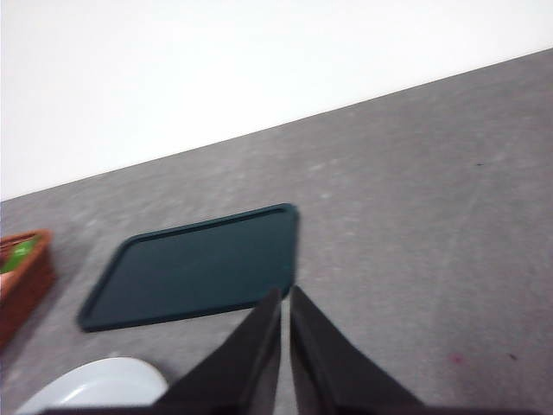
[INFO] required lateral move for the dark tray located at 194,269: Left
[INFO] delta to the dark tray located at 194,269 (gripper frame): Left: 107 mm, down: 169 mm, forward: 307 mm
